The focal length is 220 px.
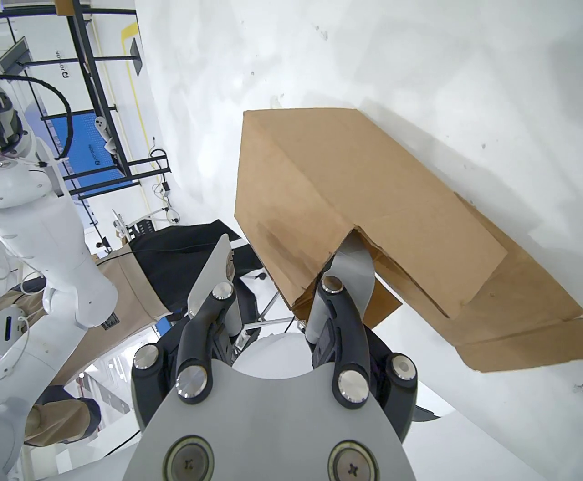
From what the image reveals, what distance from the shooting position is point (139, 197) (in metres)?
3.279

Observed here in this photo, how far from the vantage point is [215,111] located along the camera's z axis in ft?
0.893

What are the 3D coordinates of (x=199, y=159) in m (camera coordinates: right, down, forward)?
(-0.121, -0.133, 0.372)

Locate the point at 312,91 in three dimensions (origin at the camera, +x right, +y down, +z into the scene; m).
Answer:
(0.032, -0.110, 0.158)

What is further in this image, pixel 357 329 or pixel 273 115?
pixel 273 115

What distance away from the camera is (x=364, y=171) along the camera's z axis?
87 millimetres

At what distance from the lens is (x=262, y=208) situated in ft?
0.411

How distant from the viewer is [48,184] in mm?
300

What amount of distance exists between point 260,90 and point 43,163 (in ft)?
0.992

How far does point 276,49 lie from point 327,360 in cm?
21.4

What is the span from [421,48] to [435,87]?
0.020 meters

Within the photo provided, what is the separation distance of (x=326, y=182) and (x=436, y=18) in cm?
10.4

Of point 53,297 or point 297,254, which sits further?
point 53,297

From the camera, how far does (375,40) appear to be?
11.3 centimetres

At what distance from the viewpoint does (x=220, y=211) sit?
0.391 meters

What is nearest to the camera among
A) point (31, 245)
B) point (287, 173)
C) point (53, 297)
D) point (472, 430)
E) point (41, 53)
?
point (287, 173)

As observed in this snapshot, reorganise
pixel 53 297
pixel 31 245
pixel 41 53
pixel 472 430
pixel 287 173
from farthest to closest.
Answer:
pixel 41 53 → pixel 472 430 → pixel 53 297 → pixel 31 245 → pixel 287 173

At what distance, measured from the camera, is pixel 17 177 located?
0.254 metres

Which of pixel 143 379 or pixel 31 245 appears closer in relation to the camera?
pixel 143 379

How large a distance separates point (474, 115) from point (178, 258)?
2.481 ft

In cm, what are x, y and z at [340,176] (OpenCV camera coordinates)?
(2.7, -2.4, 8.3)

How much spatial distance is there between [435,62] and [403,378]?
0.141 meters

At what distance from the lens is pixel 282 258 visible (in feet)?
0.404
